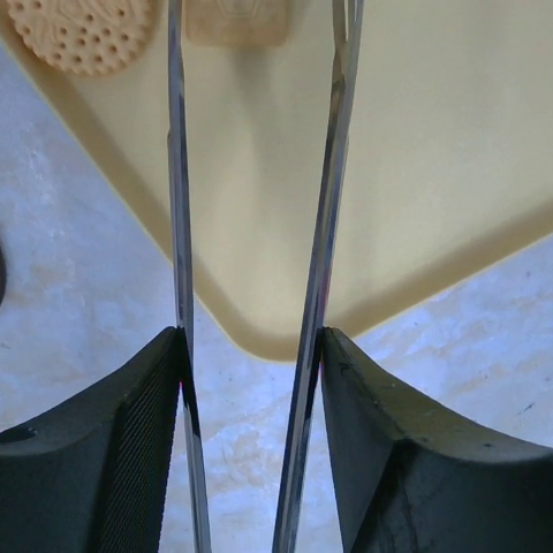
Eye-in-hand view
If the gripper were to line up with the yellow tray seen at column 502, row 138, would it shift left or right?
From what I can see, right.
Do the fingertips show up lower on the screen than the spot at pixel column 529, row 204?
Yes.
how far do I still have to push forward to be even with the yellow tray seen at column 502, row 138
Roughly 9.3 centimeters.
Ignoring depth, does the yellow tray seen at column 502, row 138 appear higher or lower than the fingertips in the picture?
The yellow tray seen at column 502, row 138 is higher in the picture.
